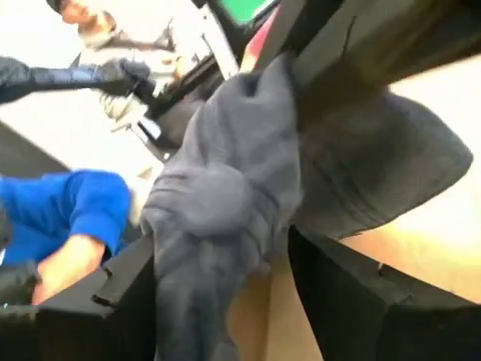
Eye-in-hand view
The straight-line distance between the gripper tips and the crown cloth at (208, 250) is 1.1 in.
